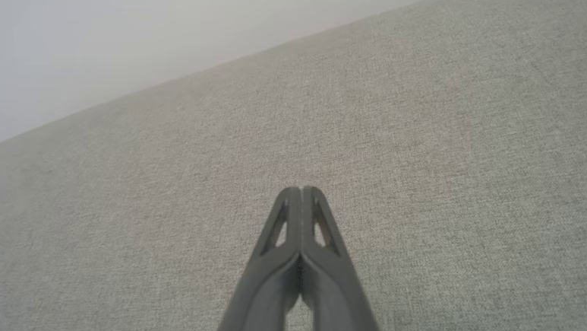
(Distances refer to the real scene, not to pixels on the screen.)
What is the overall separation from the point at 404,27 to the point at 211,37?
0.40m

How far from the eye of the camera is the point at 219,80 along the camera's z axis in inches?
15.63

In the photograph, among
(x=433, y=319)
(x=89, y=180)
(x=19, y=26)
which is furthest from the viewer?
(x=19, y=26)

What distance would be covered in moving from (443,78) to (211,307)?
20.6 centimetres

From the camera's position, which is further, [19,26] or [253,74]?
[19,26]

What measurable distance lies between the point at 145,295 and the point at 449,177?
18.2 cm

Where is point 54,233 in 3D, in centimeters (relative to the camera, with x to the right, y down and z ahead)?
(-18.8, 5.4, 29.9)

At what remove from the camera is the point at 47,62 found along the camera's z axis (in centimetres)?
68.6

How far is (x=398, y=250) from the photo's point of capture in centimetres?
18.3

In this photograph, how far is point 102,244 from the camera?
266mm

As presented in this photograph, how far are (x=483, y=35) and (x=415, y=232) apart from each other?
18.6 cm

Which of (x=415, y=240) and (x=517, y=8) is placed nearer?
(x=415, y=240)

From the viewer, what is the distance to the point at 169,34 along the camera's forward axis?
633 millimetres

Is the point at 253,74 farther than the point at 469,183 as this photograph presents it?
Yes

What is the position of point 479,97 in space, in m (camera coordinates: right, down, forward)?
(0.117, -0.043, 0.232)

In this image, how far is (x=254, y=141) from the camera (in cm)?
28.1

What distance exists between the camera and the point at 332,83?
11.79 inches

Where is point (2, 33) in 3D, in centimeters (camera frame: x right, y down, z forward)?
(-52.7, -23.8, 64.8)

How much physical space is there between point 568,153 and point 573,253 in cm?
5.6

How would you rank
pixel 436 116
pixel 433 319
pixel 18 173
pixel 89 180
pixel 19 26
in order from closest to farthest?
1. pixel 433 319
2. pixel 436 116
3. pixel 89 180
4. pixel 18 173
5. pixel 19 26

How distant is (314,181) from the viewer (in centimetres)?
23.0

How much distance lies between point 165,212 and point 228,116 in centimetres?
10.2

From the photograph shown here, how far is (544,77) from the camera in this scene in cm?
22.3
